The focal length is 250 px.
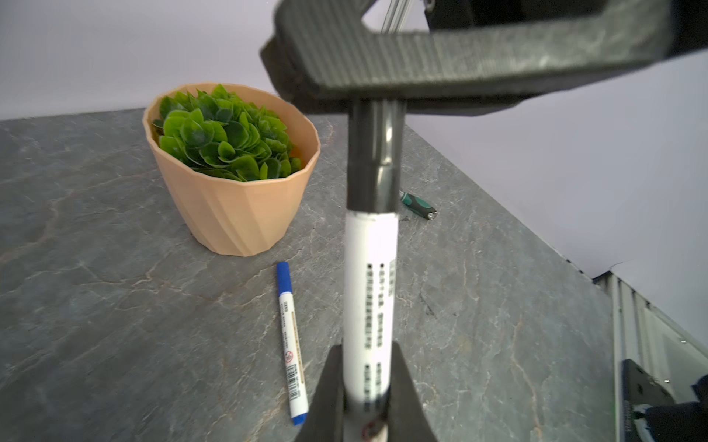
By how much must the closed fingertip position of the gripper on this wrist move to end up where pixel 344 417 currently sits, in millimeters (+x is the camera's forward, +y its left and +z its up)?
(-31, 3, 3)

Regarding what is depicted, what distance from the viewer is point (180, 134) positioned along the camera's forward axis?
0.619 feet

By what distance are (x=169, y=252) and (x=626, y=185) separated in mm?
732

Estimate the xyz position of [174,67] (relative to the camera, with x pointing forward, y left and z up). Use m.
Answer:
(0.374, 0.277, 0.210)

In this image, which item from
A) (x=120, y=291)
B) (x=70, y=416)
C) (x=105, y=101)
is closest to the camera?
(x=70, y=416)

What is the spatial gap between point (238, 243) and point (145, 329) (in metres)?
0.095

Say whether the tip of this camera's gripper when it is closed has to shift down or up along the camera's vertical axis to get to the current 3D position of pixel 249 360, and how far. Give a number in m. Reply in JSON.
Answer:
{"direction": "down", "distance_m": 0.067}

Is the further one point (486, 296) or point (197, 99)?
point (486, 296)

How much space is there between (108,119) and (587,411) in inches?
27.45

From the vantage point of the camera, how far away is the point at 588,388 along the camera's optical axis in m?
0.328

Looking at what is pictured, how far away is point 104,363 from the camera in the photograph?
188 mm

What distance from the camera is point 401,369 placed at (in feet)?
0.223

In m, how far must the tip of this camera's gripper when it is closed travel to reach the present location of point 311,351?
0.169

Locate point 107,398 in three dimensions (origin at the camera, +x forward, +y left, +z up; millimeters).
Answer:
(178, 180, -121)

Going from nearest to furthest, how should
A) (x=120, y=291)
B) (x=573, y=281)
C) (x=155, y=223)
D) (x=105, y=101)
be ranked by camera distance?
(x=120, y=291)
(x=155, y=223)
(x=105, y=101)
(x=573, y=281)

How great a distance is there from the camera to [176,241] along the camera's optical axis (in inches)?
10.25

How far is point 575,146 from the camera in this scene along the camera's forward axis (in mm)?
485

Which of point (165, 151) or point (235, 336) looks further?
point (235, 336)

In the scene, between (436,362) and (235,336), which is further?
(436,362)

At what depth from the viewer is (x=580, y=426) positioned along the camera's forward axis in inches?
11.46

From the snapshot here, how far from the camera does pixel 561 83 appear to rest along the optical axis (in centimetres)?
5.4

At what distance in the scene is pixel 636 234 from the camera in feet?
1.597

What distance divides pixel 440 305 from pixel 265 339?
0.215 metres

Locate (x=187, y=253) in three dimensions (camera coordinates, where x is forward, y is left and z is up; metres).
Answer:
(0.257, 0.177, -0.035)

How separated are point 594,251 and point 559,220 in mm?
93

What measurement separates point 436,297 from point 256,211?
0.248 metres

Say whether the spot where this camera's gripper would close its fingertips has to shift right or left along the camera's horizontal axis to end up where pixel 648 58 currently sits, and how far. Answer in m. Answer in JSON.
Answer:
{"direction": "right", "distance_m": 0.059}
